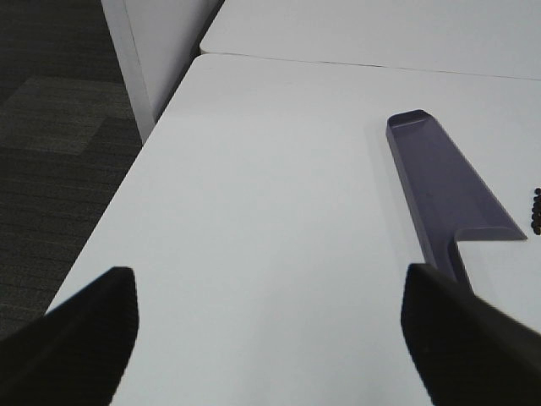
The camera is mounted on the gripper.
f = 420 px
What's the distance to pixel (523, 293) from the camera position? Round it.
~40 centimeters
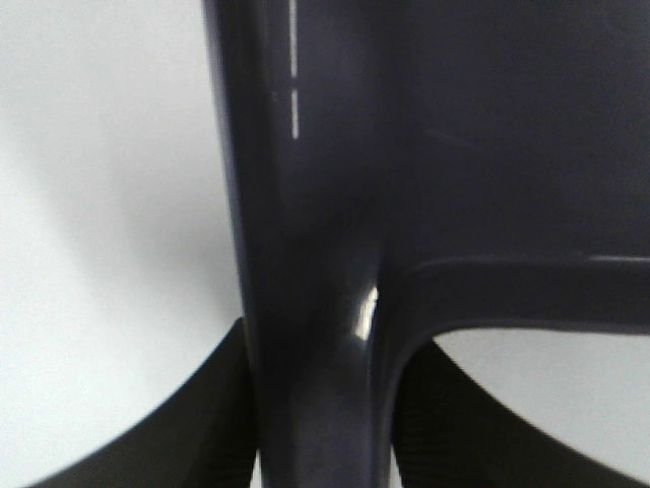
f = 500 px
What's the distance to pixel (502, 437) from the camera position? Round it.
~7 centimeters
